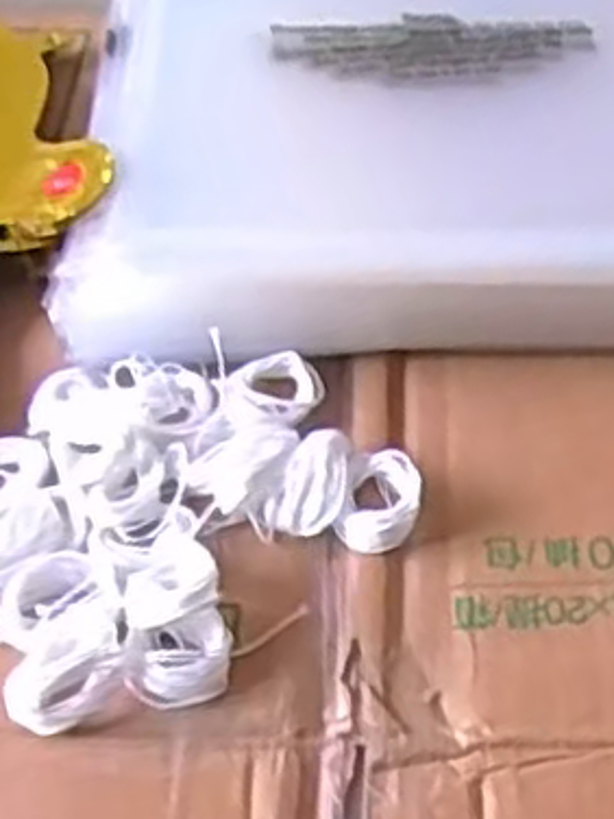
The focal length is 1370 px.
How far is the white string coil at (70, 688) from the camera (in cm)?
35.7
